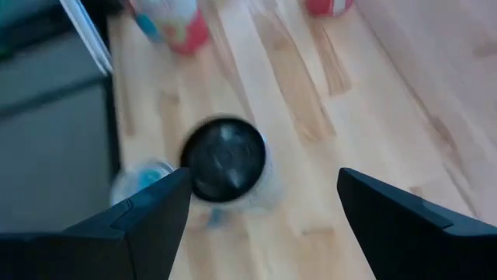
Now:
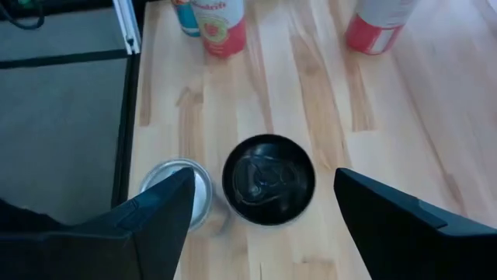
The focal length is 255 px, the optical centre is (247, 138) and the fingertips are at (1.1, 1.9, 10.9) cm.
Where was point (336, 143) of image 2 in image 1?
[316, 111]
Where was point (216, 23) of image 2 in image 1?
[172, 23]
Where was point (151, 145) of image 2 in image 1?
[142, 154]
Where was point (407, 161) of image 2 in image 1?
[390, 113]
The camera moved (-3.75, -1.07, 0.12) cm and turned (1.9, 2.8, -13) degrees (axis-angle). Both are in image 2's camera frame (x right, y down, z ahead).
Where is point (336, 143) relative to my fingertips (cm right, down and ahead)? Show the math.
In image 1: (316, 111)
Lens distortion: small
Corrected for the turn = (316, 111) rotated by (-1.9, -2.8, 13) degrees = (306, 134)
Disparity in x = 306 - 336 = -30 px
Pixels from centre = 306 - 247 = 59 px
Depth = (focal length · move right - pixels from centre · move ahead) / disparity = (255 · (-3.75) - 59 · 0.12) / (-30) = (-956.25 - 7.08) / (-30) = -963.33 / (-30) = 32.1 cm
Right of the camera = (x - centre x) · depth / focal length = (336 - 247) · 32.1 / 255 = 11.2 cm
Down from the camera = (y - centre y) · depth / focal length = (143 - 138) · 32.1 / 255 = 0.6 cm
From the fingertips = (right, down, depth) - fingertips = (11.2, 0.6, 32.1) - (1.1, 1.9, 10.9) = (10.1, -1.3, 21.2) cm
Between the fingers? no
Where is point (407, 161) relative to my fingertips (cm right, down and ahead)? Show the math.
In image 1: (390, 113)
Lens distortion: small
Corrected for the turn = (390, 113) rotated by (-1.9, -2.8, 13) degrees = (375, 152)
Disparity in x = 375 - 407 = -32 px
Pixels from centre = 375 - 247 = 128 px
Depth = (focal length · move right - pixels from centre · move ahead) / disparity = (255 · (-3.75) - 128 · 0.12) / (-32) = (-956.25 - 15.36) / (-32) = -971.61 / (-32) = 30.4 cm
Right of the camera ≈ 19.3 cm
Down from the camera ≈ 2.7 cm
From the fingertips = (right, down, depth) - fingertips = (19.3, 2.7, 30.4) - (1.1, 1.9, 10.9) = (18.2, 0.8, 19.5) cm
Between the fingers? no
